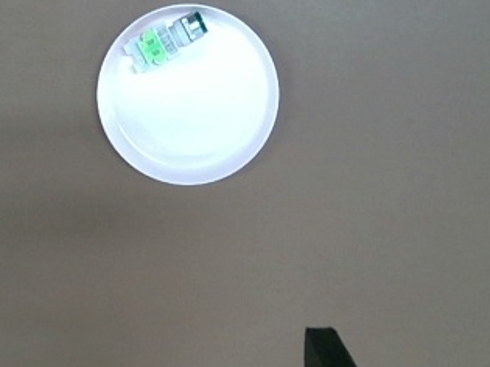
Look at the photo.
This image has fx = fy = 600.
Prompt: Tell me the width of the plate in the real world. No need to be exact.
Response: 19 centimeters

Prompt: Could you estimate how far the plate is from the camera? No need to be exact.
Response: 63 centimeters

